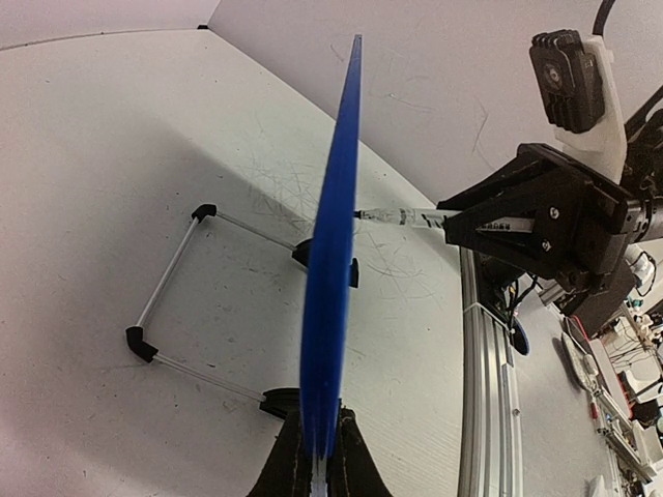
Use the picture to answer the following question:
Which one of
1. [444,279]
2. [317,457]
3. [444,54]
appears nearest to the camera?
[317,457]

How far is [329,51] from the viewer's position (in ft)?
2.17

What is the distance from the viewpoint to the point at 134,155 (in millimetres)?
307

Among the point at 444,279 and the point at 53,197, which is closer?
the point at 53,197

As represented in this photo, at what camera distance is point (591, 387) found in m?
0.61

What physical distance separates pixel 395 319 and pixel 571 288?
0.23m

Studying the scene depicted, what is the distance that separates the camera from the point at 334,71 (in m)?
0.68

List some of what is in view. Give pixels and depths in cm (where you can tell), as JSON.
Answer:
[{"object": "marker", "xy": [404, 217], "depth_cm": 18.2}, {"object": "wire stand", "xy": [159, 291]}]

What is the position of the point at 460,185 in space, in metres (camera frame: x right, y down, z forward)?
(0.294, -0.120, 0.709)

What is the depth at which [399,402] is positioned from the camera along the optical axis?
0.30 meters

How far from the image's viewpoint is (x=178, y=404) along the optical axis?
0.20 m

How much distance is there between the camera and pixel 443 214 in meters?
0.18

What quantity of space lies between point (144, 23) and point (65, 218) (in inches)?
19.83

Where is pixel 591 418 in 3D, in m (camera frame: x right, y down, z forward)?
(0.589, 0.388, 0.549)

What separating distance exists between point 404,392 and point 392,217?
0.21 meters

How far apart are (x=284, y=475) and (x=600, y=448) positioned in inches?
32.79

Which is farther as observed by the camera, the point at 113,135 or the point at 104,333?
the point at 113,135

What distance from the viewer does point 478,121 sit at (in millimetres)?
633
